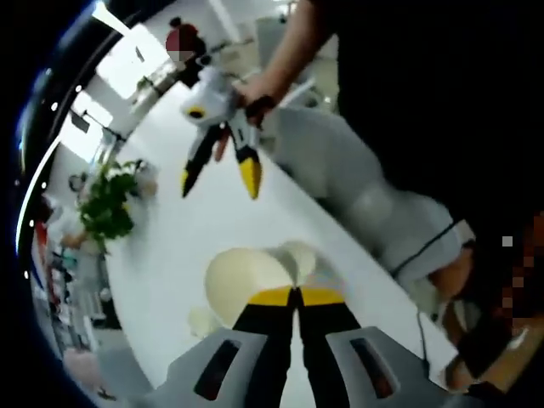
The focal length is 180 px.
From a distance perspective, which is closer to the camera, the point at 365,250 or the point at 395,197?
the point at 395,197

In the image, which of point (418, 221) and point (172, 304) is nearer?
point (418, 221)

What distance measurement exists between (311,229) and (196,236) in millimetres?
334

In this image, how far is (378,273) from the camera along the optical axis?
32.4 centimetres

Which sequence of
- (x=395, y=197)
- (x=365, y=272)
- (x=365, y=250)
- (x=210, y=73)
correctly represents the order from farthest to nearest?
1. (x=365, y=250)
2. (x=365, y=272)
3. (x=395, y=197)
4. (x=210, y=73)

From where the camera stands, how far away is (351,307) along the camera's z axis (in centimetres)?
31.8

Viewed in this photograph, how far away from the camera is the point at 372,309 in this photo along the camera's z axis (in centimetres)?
30.2

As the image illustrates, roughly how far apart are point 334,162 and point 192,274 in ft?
1.548

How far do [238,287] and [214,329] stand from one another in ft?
1.031

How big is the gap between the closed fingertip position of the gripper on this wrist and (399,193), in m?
0.225

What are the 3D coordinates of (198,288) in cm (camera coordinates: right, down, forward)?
(-26.1, 22.1, 42.3)

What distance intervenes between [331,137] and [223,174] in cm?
35.1

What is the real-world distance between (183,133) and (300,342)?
925mm

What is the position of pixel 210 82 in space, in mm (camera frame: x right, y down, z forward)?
(-107, -167, 176)

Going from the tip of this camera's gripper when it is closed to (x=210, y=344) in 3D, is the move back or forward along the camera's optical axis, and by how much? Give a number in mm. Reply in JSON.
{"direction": "back", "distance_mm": 77}

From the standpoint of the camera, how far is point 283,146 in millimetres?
416

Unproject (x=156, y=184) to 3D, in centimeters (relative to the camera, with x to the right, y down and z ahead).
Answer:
(-59.5, -11.1, 63.2)

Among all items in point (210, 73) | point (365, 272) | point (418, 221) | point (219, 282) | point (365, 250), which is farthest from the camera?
point (365, 250)

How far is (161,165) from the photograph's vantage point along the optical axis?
67.3 centimetres

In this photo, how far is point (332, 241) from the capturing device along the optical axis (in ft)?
1.219

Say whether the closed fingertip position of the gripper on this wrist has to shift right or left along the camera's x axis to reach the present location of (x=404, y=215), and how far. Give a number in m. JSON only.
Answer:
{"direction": "right", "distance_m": 0.185}

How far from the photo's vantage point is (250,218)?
0.443m

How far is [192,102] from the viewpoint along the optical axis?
183mm

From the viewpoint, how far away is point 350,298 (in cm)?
32.4

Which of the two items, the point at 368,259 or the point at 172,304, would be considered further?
the point at 172,304

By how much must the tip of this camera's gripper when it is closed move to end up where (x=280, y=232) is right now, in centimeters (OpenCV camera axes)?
(-2.2, 0.2, 28.5)

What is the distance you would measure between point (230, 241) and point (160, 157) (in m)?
0.660
